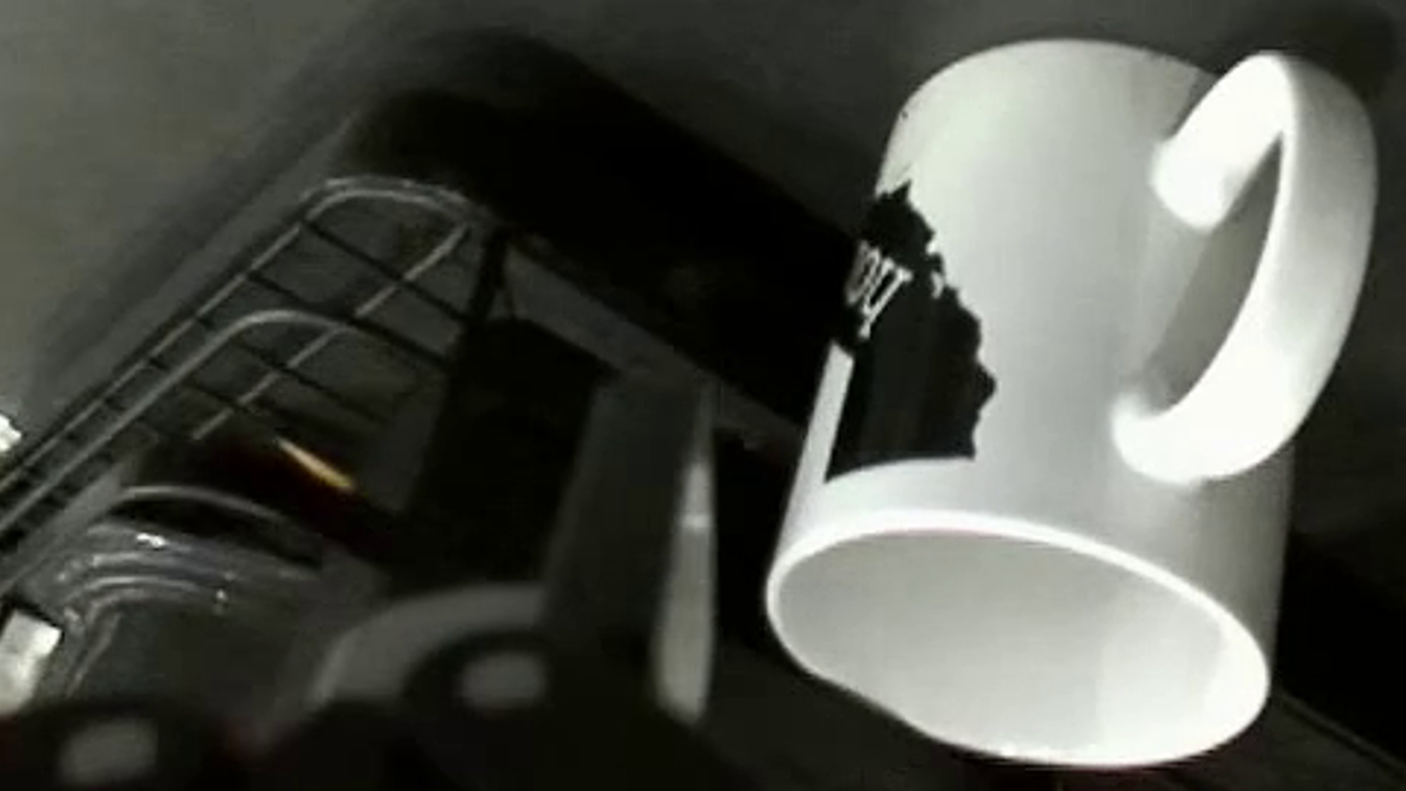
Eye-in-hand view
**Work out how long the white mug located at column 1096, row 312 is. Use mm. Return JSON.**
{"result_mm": 133}

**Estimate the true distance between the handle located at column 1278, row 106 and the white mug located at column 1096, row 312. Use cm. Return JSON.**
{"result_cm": 4.6}

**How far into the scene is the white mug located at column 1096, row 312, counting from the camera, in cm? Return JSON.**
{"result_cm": 36.2}

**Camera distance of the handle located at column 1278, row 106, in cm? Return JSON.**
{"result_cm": 35.5}

